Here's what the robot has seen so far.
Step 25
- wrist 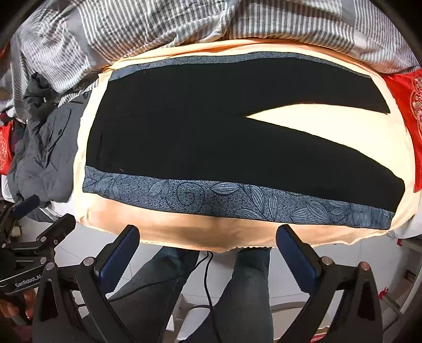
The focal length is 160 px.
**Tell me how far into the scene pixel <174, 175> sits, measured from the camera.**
28.6 cm

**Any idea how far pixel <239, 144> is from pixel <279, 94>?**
13.7 cm

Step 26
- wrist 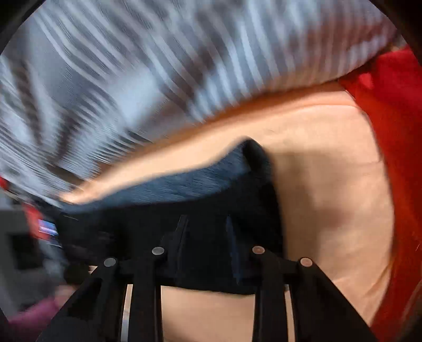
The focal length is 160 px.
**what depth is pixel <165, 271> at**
6.3 cm

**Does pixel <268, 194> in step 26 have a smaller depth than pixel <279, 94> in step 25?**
Yes

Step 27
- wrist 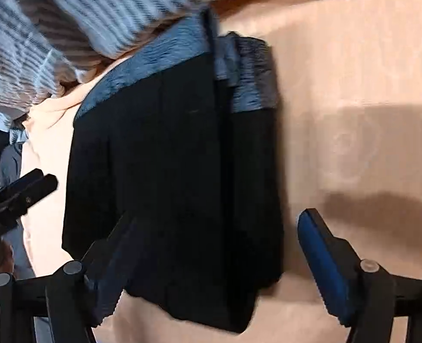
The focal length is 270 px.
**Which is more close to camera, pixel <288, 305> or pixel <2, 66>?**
Pixel <288, 305>

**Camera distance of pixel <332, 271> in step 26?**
10.2 cm

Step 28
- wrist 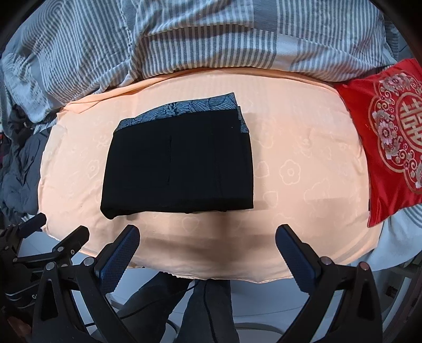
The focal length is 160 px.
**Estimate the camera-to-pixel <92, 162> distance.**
36.5 cm

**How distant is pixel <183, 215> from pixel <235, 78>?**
35.4 cm

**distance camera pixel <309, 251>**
7.4 cm

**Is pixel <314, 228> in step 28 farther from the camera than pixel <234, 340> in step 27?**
Yes

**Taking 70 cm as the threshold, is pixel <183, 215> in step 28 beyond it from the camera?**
No

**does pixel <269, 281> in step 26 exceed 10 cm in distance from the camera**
No

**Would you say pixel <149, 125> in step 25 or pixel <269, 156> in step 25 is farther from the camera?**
Pixel <149, 125> in step 25

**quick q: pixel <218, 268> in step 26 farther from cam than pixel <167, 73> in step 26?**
Yes

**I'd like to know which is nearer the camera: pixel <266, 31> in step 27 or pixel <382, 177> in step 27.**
Pixel <382, 177> in step 27

